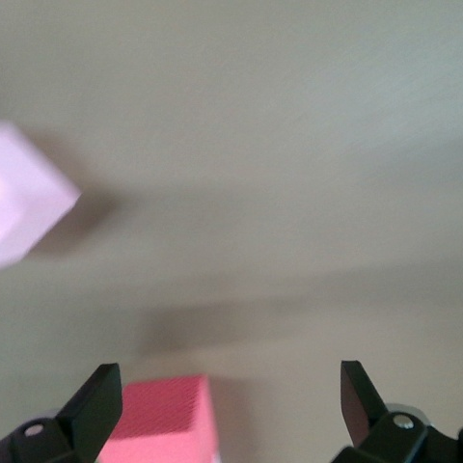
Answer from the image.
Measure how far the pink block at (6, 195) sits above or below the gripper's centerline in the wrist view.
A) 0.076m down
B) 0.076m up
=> B)
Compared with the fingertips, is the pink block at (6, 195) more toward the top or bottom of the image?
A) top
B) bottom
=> A)
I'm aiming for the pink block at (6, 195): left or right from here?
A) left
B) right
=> A)
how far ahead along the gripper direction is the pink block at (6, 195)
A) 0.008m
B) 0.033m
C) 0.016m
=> B)
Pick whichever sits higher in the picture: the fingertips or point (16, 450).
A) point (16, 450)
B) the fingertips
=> B)
